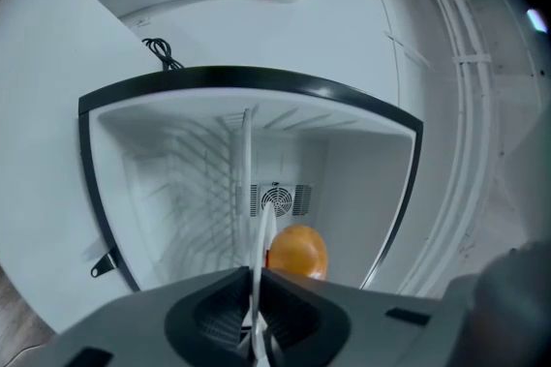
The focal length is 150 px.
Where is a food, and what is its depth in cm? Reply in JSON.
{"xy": [295, 252], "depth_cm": 11.7}
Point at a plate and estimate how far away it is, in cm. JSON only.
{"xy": [258, 283], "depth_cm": 8.1}
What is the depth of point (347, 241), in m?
0.289
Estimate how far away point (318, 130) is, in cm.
25.2
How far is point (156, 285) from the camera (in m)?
0.209
